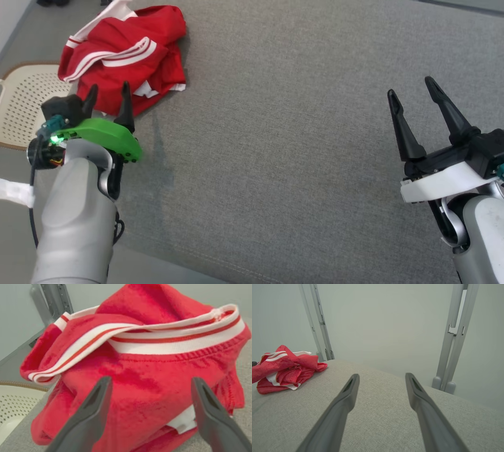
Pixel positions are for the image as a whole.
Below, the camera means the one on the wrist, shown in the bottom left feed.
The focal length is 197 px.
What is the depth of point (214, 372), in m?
0.133
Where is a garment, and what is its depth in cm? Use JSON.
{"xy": [146, 366], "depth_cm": 12.8}
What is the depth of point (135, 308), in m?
0.152
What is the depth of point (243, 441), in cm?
6.8
